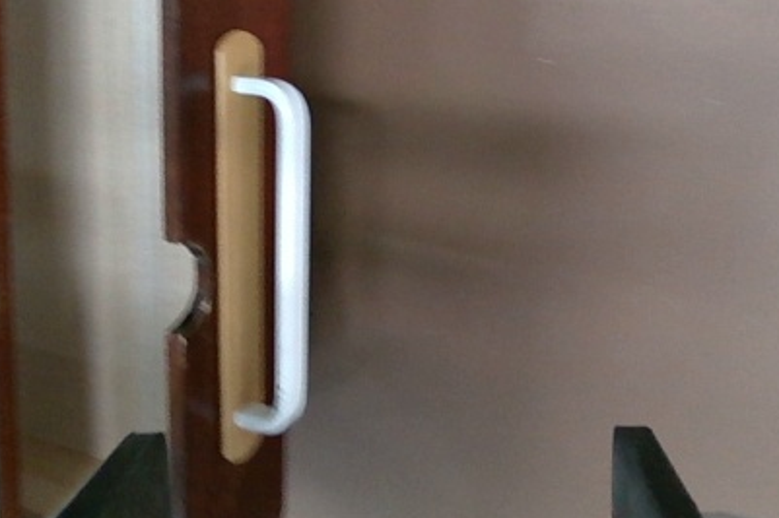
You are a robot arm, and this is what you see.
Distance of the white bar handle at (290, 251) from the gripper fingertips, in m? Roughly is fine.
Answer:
About 0.19 m.
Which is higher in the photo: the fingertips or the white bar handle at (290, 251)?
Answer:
The white bar handle at (290, 251).
